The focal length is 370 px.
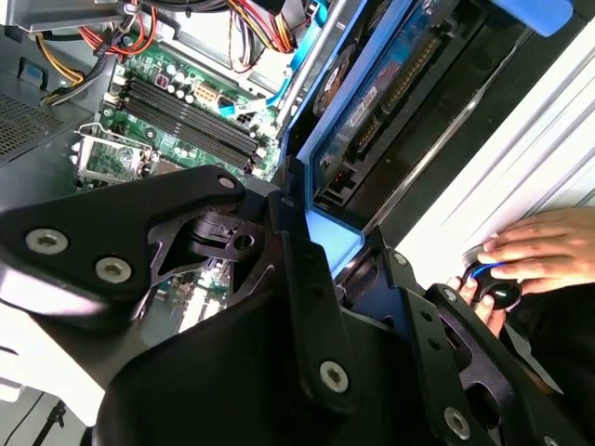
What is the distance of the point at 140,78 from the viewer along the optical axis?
337mm

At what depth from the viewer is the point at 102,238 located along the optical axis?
71 millimetres

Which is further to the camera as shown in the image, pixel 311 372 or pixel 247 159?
pixel 247 159

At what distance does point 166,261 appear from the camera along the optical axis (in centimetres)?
10.2

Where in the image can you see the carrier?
[329,243]

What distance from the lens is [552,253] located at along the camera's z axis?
1.290 feet

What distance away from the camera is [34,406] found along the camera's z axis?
119.8cm

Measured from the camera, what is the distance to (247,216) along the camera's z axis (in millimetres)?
110

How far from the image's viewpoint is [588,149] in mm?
376

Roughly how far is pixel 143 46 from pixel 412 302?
1.034 feet

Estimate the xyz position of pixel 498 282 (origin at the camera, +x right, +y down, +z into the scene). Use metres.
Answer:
(0.229, 0.070, 0.412)

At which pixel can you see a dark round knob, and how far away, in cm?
(492, 292), 42.0 cm

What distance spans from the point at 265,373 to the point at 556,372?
30.76 inches

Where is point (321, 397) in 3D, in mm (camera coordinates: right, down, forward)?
(4, 29, 61)

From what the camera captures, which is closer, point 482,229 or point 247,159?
point 247,159

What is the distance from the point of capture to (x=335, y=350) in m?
0.071

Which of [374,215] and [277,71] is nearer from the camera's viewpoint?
[374,215]

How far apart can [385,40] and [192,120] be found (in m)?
0.260

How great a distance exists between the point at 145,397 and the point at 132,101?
34.7cm
